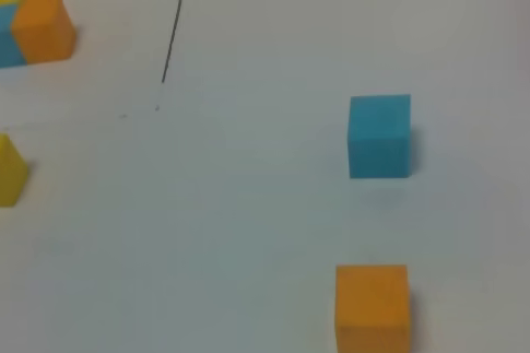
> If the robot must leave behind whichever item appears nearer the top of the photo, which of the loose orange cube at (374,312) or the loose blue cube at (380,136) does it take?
the loose orange cube
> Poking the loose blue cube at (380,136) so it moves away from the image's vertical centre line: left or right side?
left
